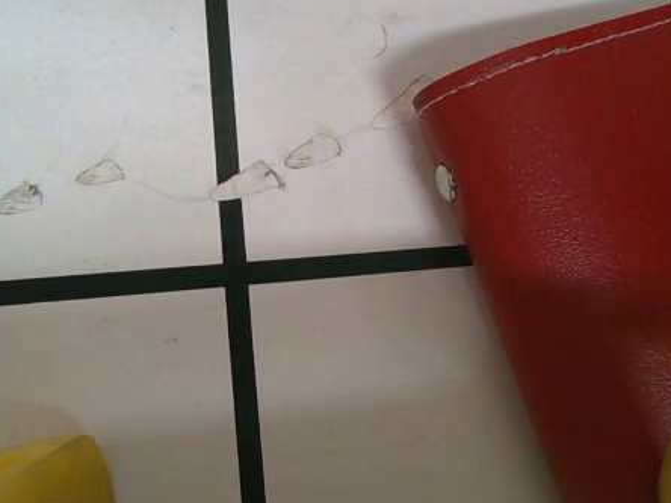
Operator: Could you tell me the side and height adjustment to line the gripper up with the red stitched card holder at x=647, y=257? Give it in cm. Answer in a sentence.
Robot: In the plane perpendicular to the gripper's axis, the tool must move to align with the red stitched card holder by 4.4cm to the right and 2.7cm up.
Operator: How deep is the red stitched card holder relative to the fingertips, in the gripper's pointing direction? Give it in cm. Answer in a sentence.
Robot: The forward distance from the fingertips along the tool axis to the red stitched card holder is 1.8cm.
